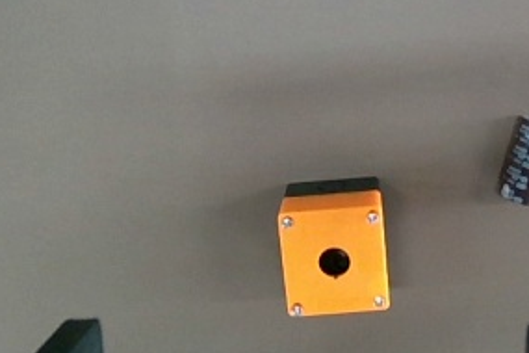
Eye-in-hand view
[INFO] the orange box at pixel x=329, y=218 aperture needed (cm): 7
